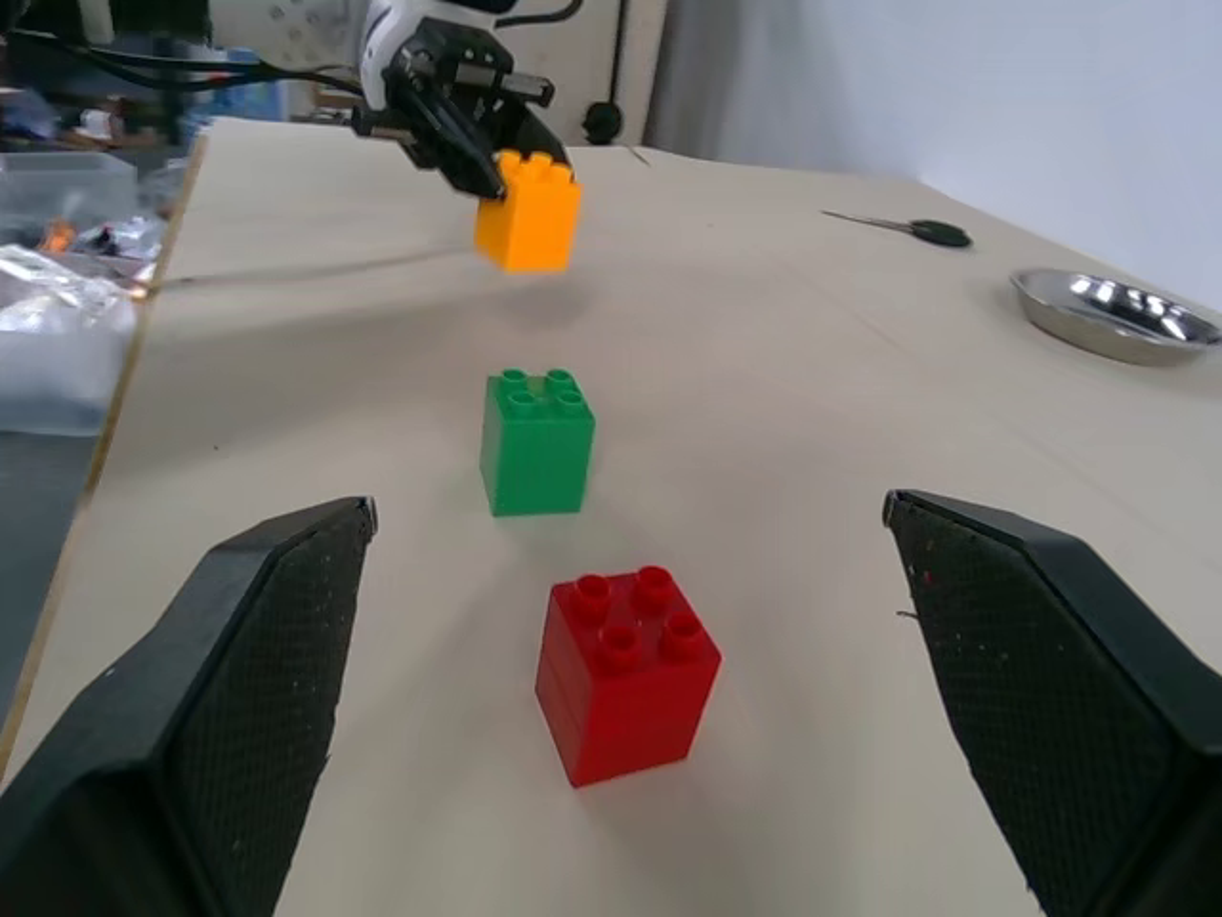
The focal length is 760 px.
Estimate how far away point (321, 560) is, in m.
0.08
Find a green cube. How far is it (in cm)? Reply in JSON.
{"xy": [537, 447], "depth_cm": 24.7}
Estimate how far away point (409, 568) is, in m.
0.23
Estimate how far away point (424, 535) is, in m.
0.24
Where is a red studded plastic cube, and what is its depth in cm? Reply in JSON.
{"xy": [631, 660], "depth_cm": 16.1}
